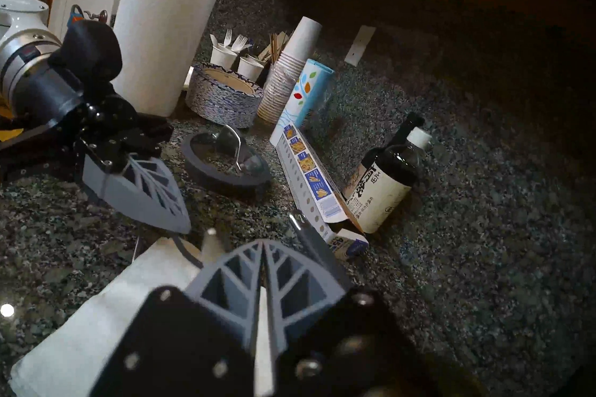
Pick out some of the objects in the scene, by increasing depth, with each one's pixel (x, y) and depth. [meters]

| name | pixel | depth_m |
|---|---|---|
| bottle with white cap | [394, 172] | 0.367 |
| black round ring | [247, 185] | 0.379 |
| black bottle | [413, 120] | 0.411 |
| patterned paper bowl stack | [218, 94] | 0.546 |
| light blue cylindrical container | [311, 85] | 0.551 |
| paper cup stack | [283, 75] | 0.700 |
| small white cup | [223, 57] | 0.831 |
| small white cup | [249, 67] | 0.853 |

